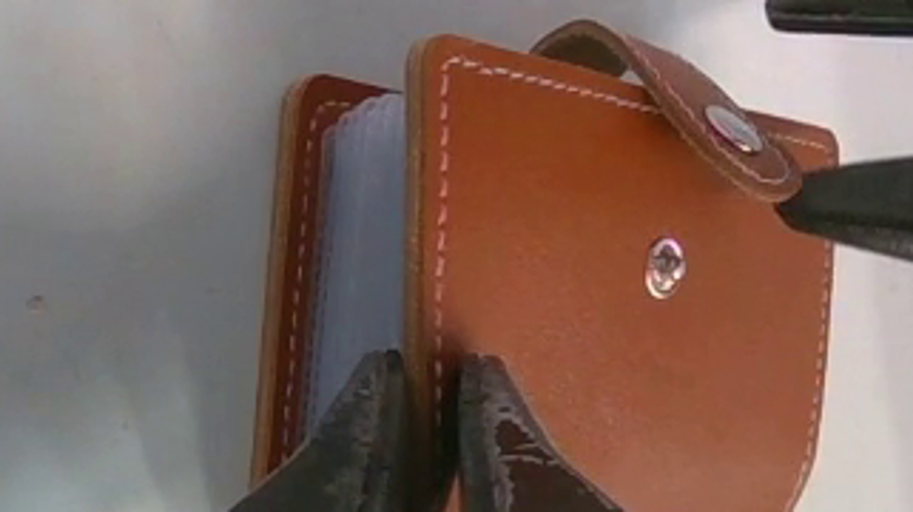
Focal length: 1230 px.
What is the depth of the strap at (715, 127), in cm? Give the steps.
Real span ≈ 4.1 cm
Edge pixels: (562, 25), (799, 183)
Apparent span = √((799 - 562)² + (183 - 25)²) = 285 px
Depth = focal length × real span / apparent span = 1230 × 4.1 / 285 = 17.7 cm
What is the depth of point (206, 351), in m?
0.153
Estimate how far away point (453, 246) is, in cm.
14.4
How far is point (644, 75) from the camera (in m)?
0.170
